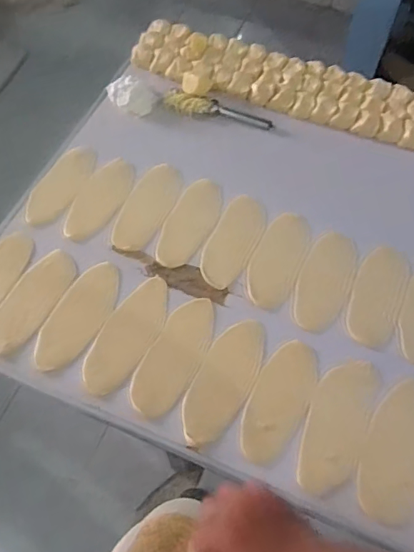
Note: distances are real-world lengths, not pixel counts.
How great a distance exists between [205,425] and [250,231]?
0.319 meters

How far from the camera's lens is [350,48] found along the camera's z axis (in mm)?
1889

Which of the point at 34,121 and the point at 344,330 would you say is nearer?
the point at 344,330

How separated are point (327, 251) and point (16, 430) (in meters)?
1.136

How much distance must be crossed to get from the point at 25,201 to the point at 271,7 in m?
1.667

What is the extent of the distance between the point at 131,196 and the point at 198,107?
0.791 feet

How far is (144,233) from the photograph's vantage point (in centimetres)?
81.5

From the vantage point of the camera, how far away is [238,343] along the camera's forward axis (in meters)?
0.720

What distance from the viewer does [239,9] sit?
6.989 feet

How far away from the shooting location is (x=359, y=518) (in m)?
0.610

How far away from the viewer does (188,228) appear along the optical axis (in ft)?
2.659

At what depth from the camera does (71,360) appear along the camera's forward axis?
70.2 cm

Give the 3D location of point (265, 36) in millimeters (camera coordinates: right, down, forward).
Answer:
(253, -1041, 2146)

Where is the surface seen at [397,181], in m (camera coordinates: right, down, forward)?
(0.367, -0.182, 0.950)

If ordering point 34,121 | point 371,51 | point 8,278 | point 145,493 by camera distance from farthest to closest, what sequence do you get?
point 34,121, point 371,51, point 145,493, point 8,278

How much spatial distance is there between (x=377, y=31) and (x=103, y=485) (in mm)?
1792

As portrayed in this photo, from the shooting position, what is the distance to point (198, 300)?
750 mm

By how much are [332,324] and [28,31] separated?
228.2 centimetres

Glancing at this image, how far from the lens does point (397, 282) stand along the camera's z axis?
758 mm

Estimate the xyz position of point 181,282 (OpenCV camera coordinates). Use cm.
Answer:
(-4.0, 1.0, 77.5)

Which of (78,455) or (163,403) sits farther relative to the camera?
(78,455)

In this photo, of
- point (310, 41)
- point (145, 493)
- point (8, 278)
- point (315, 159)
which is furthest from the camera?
point (310, 41)
